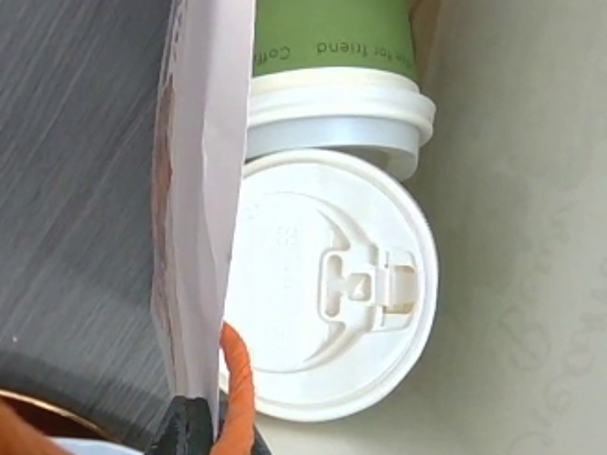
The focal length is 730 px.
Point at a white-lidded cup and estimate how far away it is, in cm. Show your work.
Location: (333, 277)
Endpoints: (316, 419), (350, 156)
Span in the image = sqrt((350 - 316)^2 + (419 - 156)^2) = 265 px
True span: about 8.5 cm
Distance from the camera = focal length * true span / span in the image = 730 * 8.5 / 265 = 23.4 cm
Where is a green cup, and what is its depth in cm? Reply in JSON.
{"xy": [333, 12], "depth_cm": 24.5}
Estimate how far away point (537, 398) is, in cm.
23.5
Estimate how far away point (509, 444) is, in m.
0.25
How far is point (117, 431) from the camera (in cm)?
41.0
